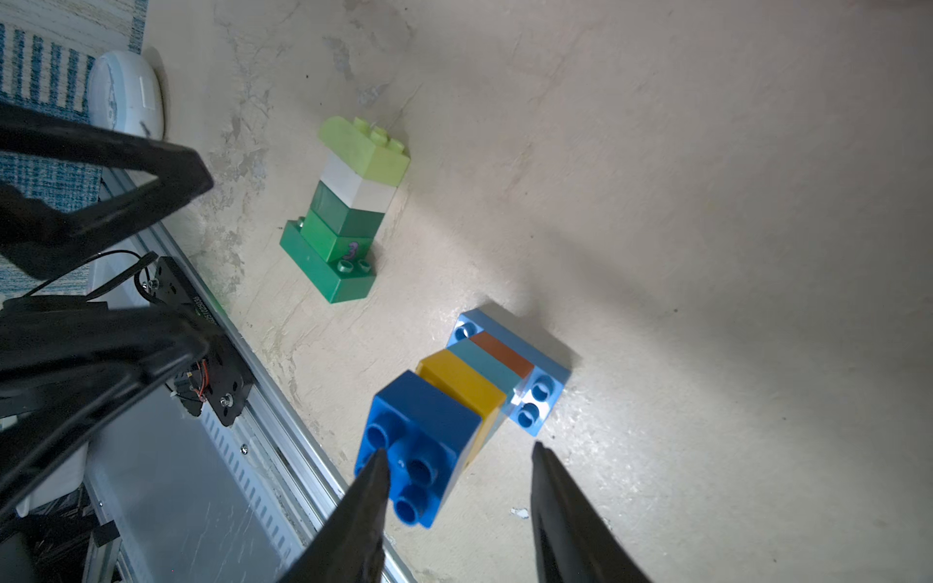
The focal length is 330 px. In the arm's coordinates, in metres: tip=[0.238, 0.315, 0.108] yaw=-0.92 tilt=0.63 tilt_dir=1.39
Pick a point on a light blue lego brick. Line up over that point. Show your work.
Light blue lego brick: at (536, 402)
Where the gripper would land: (463, 475)
Error right in the image ≈ 0.002 m
Error up in the image ≈ -0.002 m
Image right, in the arm's axes = (cos(yaw), sin(yaw)) = (cos(-0.92), sin(-0.92)) = (0.606, -0.796)
Image up, in the arm's axes = (-sin(yaw), cos(yaw)) = (0.796, 0.606)
Move = error right × image right + error up × image up = 0.002 × (0.606, -0.796) + (-0.002) × (0.796, 0.606) = (0.000, -0.003) m
New position = tip + move = (0.238, 0.315) + (0.000, -0.003) = (0.238, 0.312) m
Distance to move = √(0.000² + (-0.003)²) = 0.003 m
Lined up before the move (within 0.02 m)? 0.003 < 0.02, so yes
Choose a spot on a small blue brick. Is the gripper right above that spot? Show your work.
Small blue brick: at (419, 423)
Where the gripper would land: (463, 475)
Error right in the image ≈ -0.012 m
Error up in the image ≈ 0.014 m
Image right, in the arm's axes = (cos(yaw), sin(yaw)) = (cos(-0.92), sin(-0.92)) = (0.606, -0.796)
Image up, in the arm's axes = (-sin(yaw), cos(yaw)) = (0.796, 0.606)
Move = error right × image right + error up × image up = -0.012 × (0.606, -0.796) + 0.014 × (0.796, 0.606) = (0.004, 0.018) m
New position = tip + move = (0.238, 0.315) + (0.004, 0.018) = (0.242, 0.333) m
Distance to move = √(0.004² + 0.018²) = 0.018 m
Lined up (within 0.02 m)? 0.018 < 0.02, so yes
